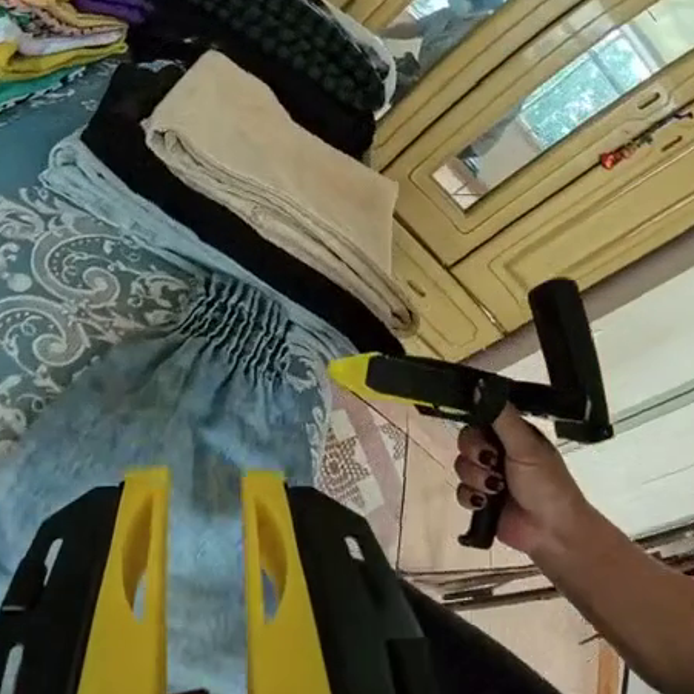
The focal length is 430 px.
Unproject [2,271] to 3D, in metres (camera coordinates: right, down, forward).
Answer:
(-0.254, -0.080, 0.270)

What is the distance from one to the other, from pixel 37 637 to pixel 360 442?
139.4 cm

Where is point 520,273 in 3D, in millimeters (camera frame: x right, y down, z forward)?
(599, -275, 1513)

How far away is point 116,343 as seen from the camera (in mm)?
306

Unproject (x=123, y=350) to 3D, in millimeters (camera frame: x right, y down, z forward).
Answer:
(-166, -5, 304)

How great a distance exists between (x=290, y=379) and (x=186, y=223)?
16.9 centimetres

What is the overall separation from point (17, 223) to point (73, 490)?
9.69 inches

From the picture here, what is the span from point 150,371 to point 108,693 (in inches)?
11.34

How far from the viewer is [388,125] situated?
1230mm

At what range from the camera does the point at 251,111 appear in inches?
18.24

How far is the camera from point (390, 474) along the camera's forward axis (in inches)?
57.34

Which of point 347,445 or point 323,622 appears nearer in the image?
point 323,622

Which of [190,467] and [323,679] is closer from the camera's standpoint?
[323,679]

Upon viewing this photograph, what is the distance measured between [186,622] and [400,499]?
1300mm

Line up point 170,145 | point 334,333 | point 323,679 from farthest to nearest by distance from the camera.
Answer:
1. point 334,333
2. point 170,145
3. point 323,679

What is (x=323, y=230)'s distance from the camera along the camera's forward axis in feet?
1.298

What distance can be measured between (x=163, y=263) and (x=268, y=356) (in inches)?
5.23

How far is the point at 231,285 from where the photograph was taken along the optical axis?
1.327 ft

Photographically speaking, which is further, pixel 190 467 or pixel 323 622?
pixel 190 467

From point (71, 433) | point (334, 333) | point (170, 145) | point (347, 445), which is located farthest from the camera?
point (347, 445)

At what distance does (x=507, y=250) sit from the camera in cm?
145.9

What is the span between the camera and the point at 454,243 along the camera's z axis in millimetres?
1464

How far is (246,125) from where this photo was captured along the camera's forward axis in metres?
0.441
